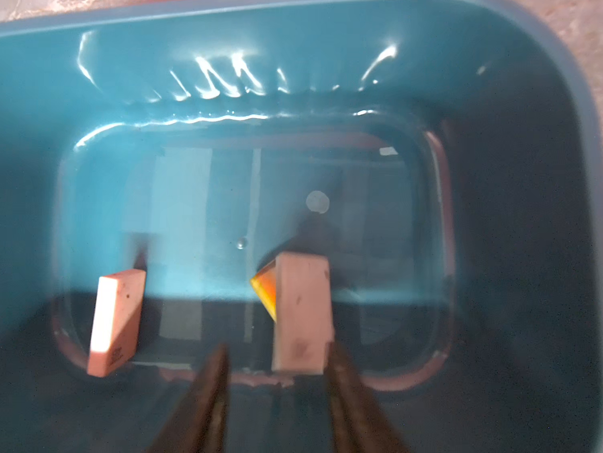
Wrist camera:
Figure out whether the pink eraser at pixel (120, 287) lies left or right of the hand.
left
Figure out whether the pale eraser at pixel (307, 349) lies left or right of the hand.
right
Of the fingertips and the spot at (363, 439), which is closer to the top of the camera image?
the fingertips
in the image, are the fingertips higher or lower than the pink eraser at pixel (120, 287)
lower
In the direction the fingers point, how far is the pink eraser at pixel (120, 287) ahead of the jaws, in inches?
1.6 in
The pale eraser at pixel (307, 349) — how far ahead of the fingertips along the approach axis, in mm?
13 mm
